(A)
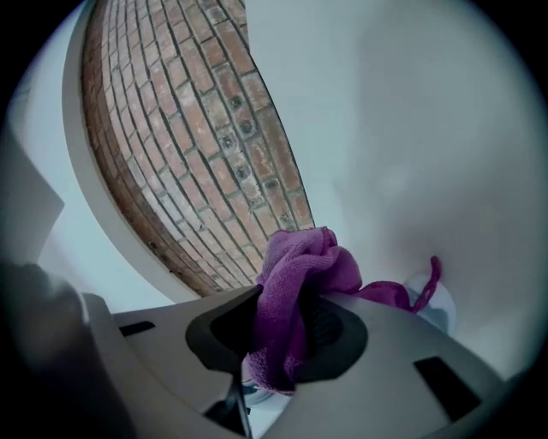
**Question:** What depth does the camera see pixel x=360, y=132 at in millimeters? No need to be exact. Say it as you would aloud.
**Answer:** one hundred one millimetres

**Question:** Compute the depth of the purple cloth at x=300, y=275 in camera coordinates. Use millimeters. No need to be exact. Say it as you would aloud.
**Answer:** seventy-eight millimetres

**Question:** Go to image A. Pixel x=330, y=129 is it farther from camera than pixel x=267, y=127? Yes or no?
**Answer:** no

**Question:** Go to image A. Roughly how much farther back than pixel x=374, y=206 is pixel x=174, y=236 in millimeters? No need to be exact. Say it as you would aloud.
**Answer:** three hundred millimetres

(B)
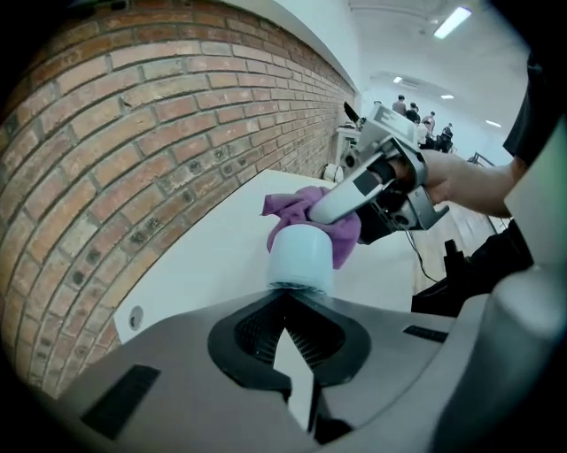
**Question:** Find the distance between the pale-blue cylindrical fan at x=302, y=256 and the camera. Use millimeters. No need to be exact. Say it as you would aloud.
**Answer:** one hundred seven millimetres

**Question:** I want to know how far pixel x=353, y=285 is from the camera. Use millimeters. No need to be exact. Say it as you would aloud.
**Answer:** two hundred fifty-five millimetres

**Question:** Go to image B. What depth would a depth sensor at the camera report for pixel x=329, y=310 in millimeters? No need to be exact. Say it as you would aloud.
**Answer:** sixty-nine millimetres

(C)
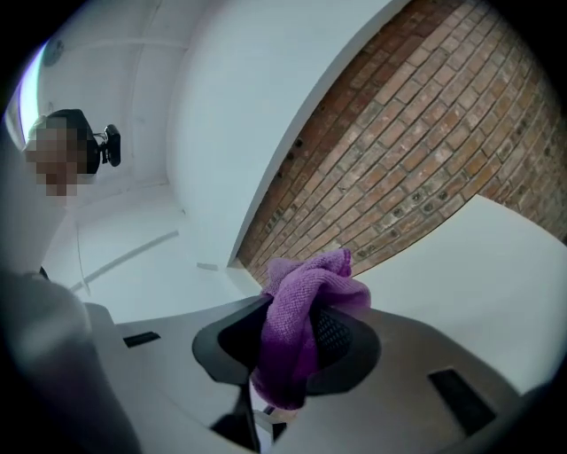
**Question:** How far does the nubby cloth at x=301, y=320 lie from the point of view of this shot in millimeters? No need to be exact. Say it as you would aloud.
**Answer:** seventy-six millimetres

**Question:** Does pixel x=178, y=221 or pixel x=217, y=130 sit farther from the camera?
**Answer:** pixel x=178, y=221

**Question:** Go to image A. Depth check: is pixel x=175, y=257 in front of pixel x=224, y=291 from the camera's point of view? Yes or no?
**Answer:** yes

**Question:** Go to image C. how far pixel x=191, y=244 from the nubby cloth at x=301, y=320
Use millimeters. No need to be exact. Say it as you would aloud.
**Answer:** one thousand seven hundred millimetres

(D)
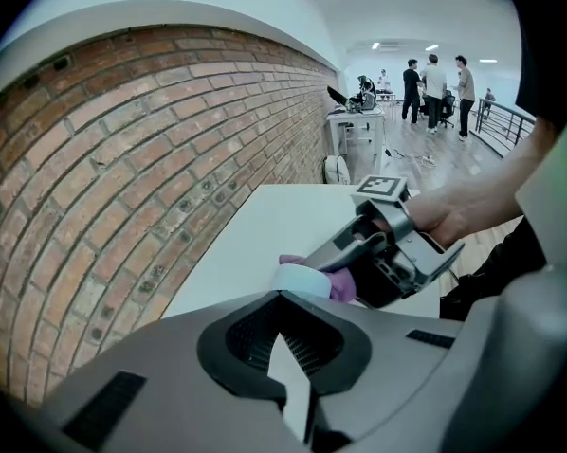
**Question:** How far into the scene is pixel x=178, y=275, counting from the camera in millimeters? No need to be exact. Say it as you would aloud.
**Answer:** three hundred fifty-eight millimetres

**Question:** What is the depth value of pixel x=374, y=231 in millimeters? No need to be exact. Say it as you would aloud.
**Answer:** one hundred fifty-four millimetres

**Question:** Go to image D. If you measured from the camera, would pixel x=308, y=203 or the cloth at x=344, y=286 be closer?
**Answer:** the cloth at x=344, y=286

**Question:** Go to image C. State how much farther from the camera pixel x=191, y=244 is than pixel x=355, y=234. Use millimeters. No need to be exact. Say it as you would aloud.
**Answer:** seven hundred seventy millimetres

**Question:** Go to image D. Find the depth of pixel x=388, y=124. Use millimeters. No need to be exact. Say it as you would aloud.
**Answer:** two thousand seven hundred forty-three millimetres

